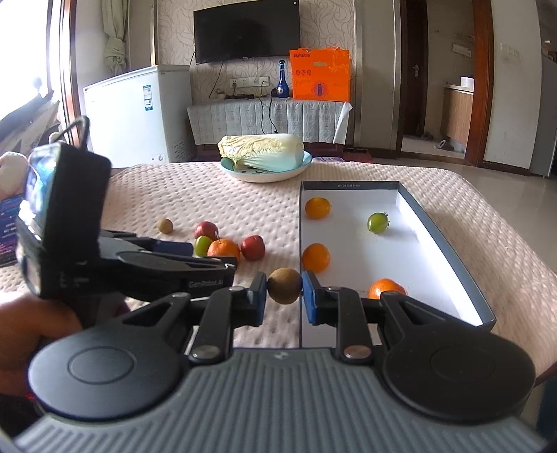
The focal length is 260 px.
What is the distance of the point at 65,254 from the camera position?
0.295 ft

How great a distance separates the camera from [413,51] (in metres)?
2.584

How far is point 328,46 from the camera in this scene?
5.908 feet

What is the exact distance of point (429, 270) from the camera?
27.4 centimetres

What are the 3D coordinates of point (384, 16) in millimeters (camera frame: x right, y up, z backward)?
(855, 1654, -1563)

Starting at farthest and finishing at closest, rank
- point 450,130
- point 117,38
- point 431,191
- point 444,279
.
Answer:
point 450,130 > point 117,38 > point 431,191 > point 444,279

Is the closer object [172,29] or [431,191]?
[431,191]

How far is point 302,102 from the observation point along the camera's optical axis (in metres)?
1.671

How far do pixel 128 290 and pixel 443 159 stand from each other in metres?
2.828

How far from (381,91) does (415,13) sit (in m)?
1.893

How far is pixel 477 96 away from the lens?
6.043 ft

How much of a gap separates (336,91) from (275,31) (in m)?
0.770

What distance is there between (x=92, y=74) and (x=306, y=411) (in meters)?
2.742

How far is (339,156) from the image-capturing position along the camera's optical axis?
72.83 inches

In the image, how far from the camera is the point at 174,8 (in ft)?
5.521

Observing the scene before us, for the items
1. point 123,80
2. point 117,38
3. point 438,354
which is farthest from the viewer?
point 117,38

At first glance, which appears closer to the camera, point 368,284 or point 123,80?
point 368,284

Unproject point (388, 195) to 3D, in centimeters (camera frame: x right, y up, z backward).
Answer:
(18.3, 3.2, -41.9)

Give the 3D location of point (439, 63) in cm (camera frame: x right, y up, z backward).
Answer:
(211.5, 202.3, -255.2)

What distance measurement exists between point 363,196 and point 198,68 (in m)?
2.211

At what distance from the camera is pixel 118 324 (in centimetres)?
5.9

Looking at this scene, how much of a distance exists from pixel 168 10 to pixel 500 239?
279.4cm

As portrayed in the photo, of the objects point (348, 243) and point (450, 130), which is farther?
point (450, 130)
